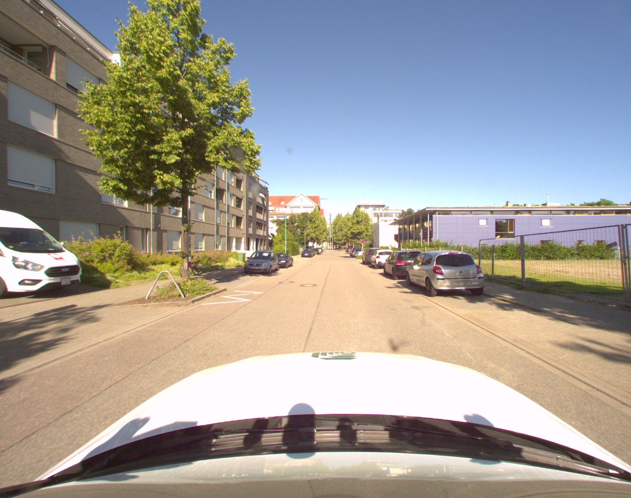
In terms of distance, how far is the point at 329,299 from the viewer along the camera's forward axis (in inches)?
337

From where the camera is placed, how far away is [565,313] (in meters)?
5.76

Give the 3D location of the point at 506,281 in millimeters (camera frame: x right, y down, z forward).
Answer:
(7916, 1333, 10819)

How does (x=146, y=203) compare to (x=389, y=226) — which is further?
(x=389, y=226)

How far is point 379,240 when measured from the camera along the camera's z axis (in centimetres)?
7400

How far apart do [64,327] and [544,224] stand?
48588mm

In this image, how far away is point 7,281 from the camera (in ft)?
25.4

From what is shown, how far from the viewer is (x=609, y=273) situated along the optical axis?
42.2ft

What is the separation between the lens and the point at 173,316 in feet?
22.1

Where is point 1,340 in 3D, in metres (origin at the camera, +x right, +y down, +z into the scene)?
(-5.33, 1.55, 4.93)

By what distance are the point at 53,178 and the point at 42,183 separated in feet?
2.15

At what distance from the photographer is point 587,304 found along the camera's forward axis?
6.63m

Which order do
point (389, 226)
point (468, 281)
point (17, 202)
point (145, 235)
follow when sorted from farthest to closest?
point (389, 226), point (145, 235), point (17, 202), point (468, 281)

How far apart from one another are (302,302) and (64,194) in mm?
15359

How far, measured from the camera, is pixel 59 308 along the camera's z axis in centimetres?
722

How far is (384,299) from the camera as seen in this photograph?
8330 mm

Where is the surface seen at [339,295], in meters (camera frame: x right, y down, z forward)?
(0.83, 1.54, 9.15)

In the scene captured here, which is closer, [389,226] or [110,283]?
[110,283]

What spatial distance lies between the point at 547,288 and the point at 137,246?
2368 cm

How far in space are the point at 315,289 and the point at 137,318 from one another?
584 centimetres

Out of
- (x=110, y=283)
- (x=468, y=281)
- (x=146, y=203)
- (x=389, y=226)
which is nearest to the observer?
(x=468, y=281)

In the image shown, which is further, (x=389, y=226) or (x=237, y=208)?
(x=389, y=226)

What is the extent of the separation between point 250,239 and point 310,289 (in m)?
37.2
